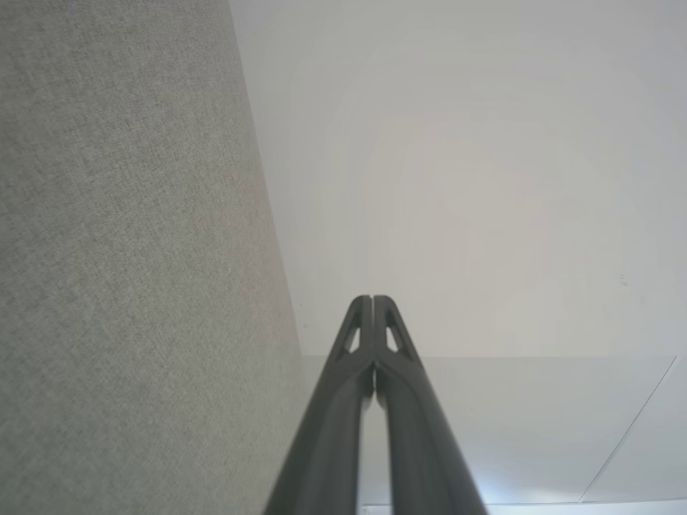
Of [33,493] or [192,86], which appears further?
[192,86]

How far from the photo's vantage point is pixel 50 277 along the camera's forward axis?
147mm

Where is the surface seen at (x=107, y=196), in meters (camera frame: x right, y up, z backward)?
(-0.110, 0.029, -0.173)

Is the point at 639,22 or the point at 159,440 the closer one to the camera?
the point at 159,440

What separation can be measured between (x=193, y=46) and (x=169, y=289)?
16.8 cm

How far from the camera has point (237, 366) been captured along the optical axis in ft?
1.000

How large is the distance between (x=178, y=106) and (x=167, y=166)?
1.67 inches

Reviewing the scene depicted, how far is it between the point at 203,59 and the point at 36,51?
0.143 meters

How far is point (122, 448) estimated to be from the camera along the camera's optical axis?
186mm

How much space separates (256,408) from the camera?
348mm

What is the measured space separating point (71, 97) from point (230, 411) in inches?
9.38

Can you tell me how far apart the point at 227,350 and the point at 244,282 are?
0.061 m

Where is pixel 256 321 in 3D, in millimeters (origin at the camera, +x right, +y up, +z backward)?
(-83, -61, -348)

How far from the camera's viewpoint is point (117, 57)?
17.5 centimetres

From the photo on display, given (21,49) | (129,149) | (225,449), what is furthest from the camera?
(225,449)

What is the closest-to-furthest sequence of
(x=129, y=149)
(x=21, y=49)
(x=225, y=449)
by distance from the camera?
(x=21, y=49)
(x=129, y=149)
(x=225, y=449)

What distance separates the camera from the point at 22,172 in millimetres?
134

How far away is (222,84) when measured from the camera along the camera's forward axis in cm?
29.7

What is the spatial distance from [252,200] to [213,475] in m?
0.233

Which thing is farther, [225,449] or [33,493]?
[225,449]

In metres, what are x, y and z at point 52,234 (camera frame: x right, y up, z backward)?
(-0.115, 0.009, -0.147)

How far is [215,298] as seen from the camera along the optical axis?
0.889 ft

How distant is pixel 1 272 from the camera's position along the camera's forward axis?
130 mm
